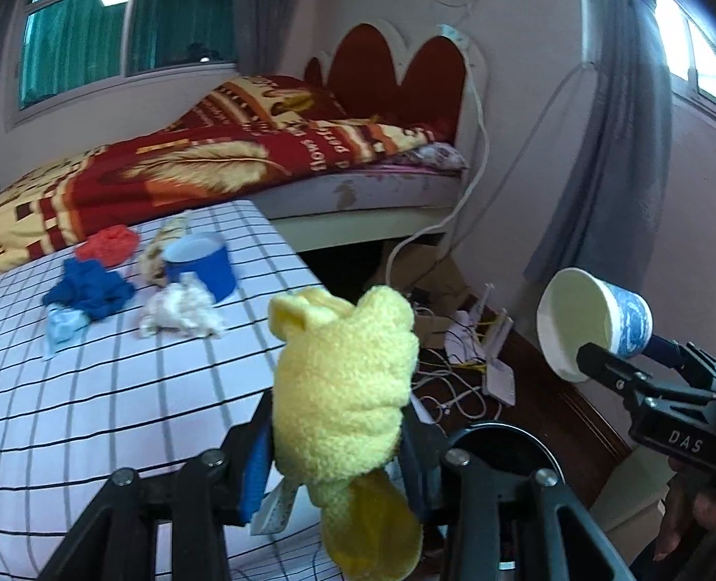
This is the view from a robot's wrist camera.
point [302, 233] distance from lens = 74.3cm
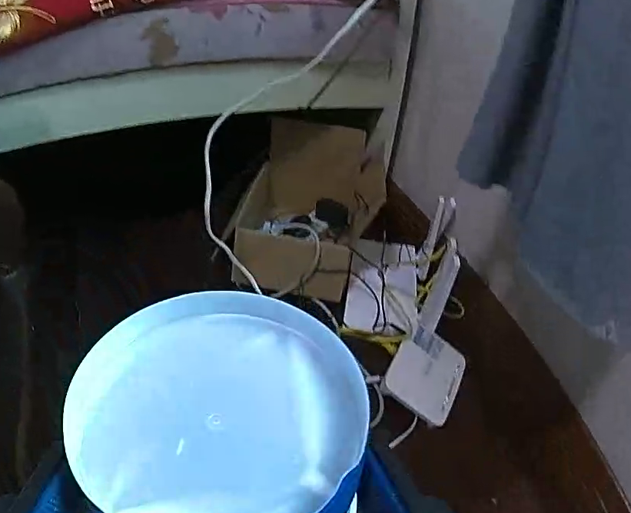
point [234, 346] distance from lens = 11.1cm
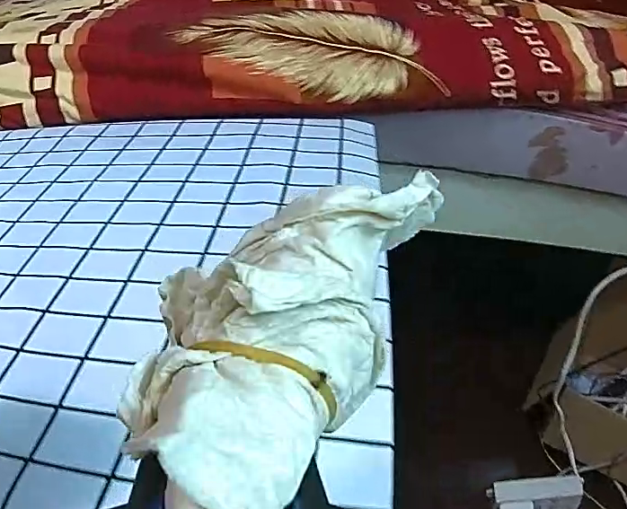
point [222, 73] distance from lens = 63.0cm
